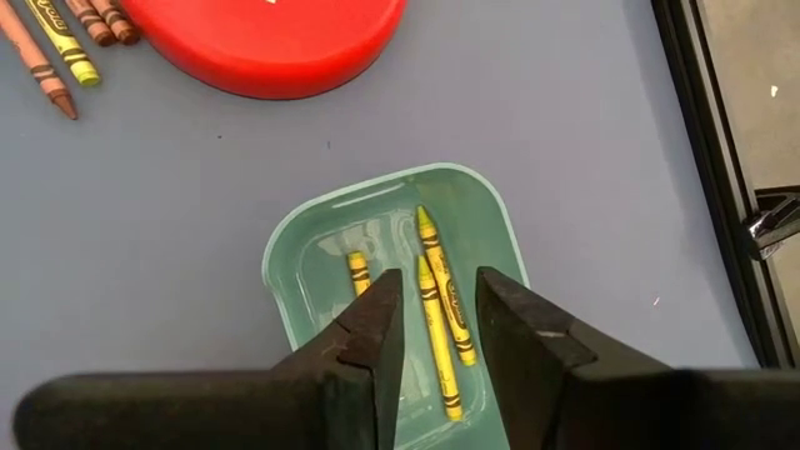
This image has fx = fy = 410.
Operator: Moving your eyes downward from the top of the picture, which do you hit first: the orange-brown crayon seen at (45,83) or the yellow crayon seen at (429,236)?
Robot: the orange-brown crayon
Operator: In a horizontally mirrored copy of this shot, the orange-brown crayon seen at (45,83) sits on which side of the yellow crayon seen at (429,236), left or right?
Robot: right
